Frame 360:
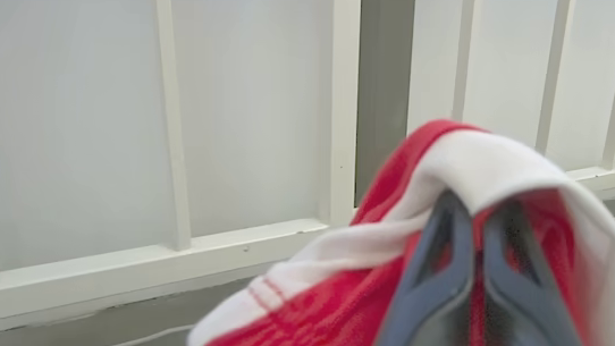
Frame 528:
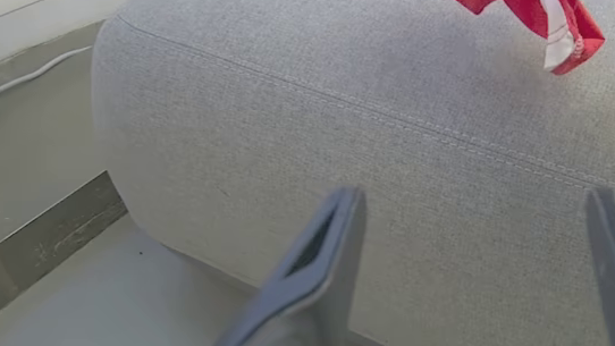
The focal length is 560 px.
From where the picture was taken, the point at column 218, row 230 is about 49 centimeters away.
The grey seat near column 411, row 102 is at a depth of 37 centimeters.
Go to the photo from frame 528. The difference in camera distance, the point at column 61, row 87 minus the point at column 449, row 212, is 52 centimeters.
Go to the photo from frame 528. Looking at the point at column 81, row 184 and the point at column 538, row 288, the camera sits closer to the point at column 538, row 288.
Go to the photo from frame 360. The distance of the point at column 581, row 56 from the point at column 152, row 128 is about 89 centimeters.
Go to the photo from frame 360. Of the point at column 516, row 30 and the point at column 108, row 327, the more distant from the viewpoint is the point at column 516, row 30.
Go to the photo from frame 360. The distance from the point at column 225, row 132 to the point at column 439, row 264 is 90 centimeters.
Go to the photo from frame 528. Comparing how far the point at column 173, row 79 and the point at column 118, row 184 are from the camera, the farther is the point at column 118, row 184.
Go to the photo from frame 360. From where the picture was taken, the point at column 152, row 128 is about 92 centimeters away.
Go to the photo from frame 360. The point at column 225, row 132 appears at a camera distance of 97 centimeters.
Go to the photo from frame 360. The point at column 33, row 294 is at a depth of 68 centimeters.
